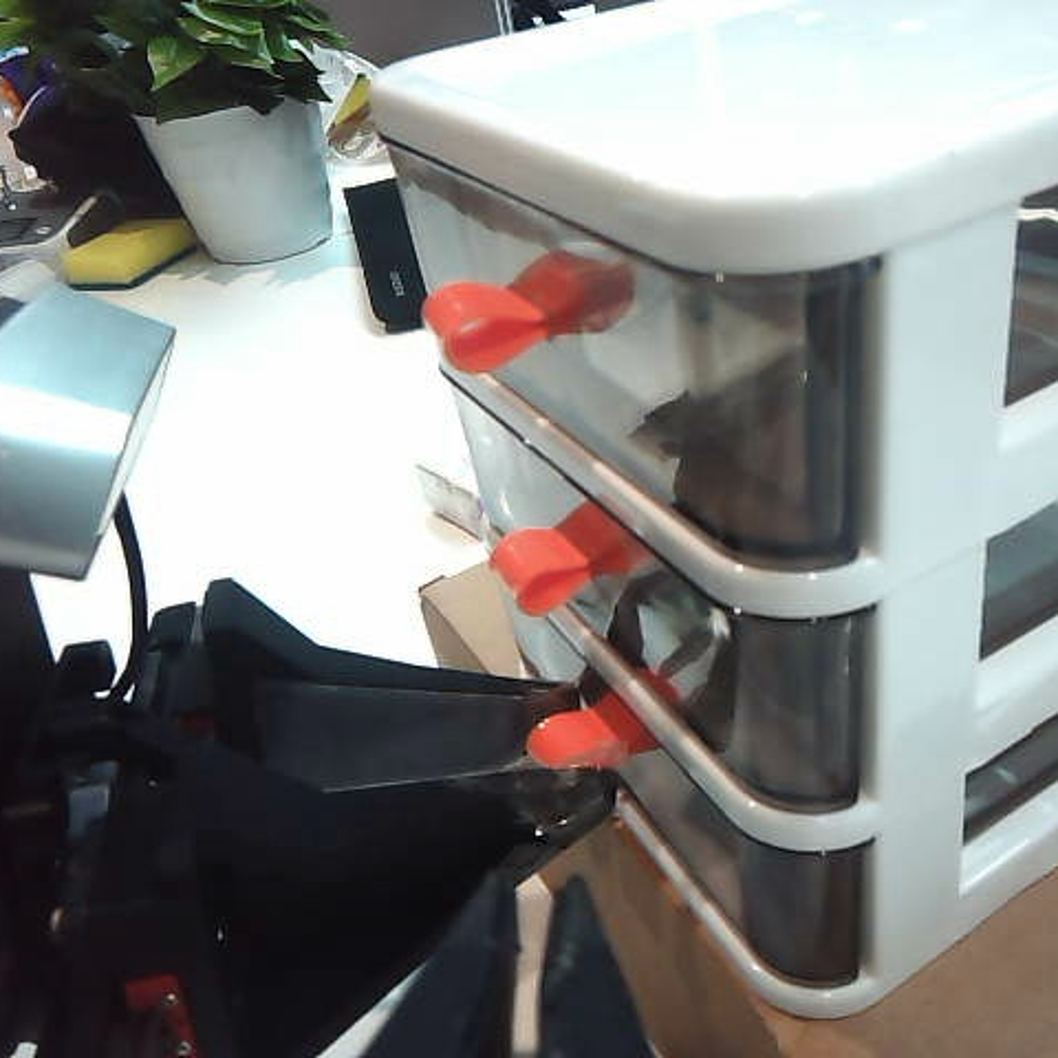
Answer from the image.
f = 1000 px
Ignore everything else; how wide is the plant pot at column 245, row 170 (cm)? 13.3 cm.
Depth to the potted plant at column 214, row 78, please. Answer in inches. 32.5 in.
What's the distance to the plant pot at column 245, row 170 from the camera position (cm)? 88.5 cm.
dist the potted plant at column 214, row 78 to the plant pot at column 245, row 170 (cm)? 8.2 cm.
